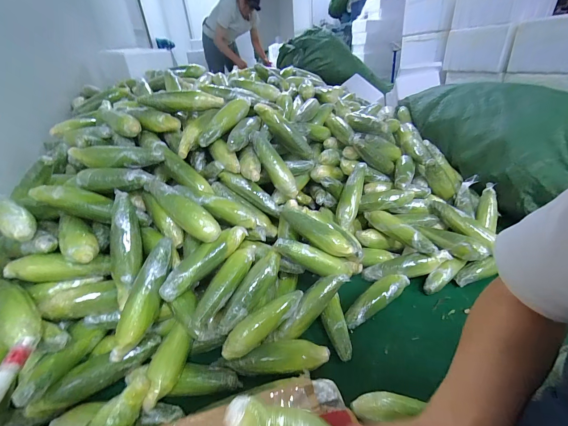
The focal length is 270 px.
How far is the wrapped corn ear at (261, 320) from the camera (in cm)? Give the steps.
Edge pixels: (224, 359), (297, 290)
Real size ≈ 23.2 cm
Size in pixels = √((297 − 224)² + (359 − 290)²) = 100 px
Distance from the camera = focal length × real size / size in pixels = 270 × 23.2 / 100 = 62.6 cm
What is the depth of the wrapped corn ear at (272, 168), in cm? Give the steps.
Edge pixels: (254, 131), (294, 198)
Real size ≈ 24.2 cm
Size in pixels = √((294 − 254)² + (198 − 131)²) = 78 px
Distance from the camera = focal length × real size / size in pixels = 270 × 24.2 / 78 = 83.8 cm
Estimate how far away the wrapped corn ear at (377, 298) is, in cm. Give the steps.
Edge pixels: (346, 323), (405, 275)
Real size ≈ 20.3 cm
Size in pixels = √((405 − 346)² + (323 − 275)²) = 76 px
Distance from the camera = focal length × real size / size in pixels = 270 × 20.3 / 76 = 72.1 cm
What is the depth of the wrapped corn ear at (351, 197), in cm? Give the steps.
Edge pixels: (362, 162), (342, 228)
Real size ≈ 21.8 cm
Size in pixels = √((362 − 342)² + (228 − 162)²) = 69 px
Distance from the camera = focal length × real size / size in pixels = 270 × 21.8 / 69 = 85.3 cm
